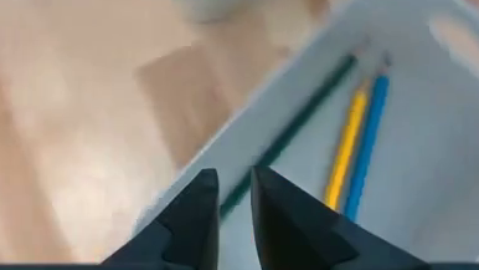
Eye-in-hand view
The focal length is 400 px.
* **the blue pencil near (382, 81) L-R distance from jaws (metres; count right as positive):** +0.11
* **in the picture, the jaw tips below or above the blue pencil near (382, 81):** below
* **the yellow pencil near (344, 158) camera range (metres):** 0.25
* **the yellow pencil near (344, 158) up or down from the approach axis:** down
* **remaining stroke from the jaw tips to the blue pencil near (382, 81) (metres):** 0.15
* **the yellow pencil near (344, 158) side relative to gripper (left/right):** right
